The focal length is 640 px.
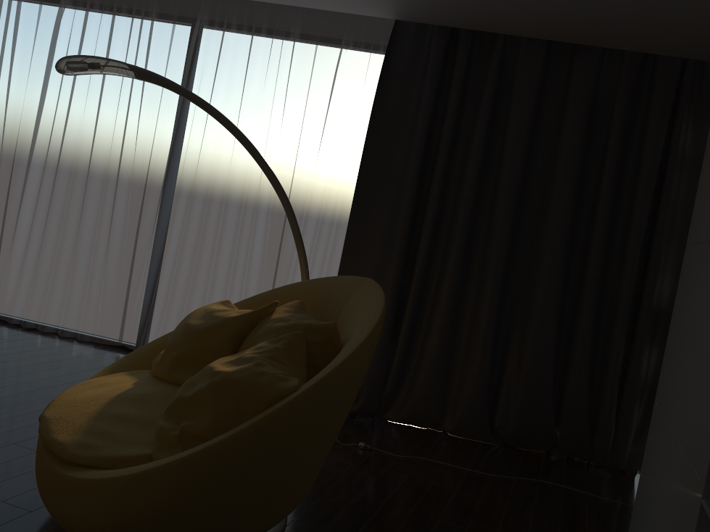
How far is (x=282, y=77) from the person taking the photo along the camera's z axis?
15.0 feet

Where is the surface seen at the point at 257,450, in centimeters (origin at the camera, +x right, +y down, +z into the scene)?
(-27, 52, 185)

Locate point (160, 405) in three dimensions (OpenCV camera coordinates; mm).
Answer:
(-686, 496, 2357)

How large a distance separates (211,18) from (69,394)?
10.5 ft

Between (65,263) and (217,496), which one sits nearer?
(217,496)

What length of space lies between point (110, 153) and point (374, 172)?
210cm

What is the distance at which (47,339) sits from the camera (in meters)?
4.89

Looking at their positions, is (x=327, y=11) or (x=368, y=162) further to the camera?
(x=327, y=11)

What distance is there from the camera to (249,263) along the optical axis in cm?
462

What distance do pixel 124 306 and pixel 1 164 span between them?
57.5 inches

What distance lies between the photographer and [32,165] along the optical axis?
198 inches

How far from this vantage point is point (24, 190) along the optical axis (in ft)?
16.6

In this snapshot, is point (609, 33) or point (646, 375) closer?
point (609, 33)

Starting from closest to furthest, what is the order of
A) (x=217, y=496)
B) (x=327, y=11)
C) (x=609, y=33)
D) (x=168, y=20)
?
(x=217, y=496), (x=609, y=33), (x=327, y=11), (x=168, y=20)

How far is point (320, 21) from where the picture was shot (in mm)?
4515

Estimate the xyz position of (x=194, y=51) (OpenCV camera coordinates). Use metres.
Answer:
(-1.13, -1.54, 4.70)

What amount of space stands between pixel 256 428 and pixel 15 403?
221 cm

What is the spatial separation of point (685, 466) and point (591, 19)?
2327mm

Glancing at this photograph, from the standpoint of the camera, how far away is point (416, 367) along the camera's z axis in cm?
411

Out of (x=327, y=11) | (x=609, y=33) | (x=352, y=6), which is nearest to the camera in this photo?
(x=609, y=33)

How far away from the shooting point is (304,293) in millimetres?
3012

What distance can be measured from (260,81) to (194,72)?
0.48 metres

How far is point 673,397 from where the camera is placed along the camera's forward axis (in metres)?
2.29
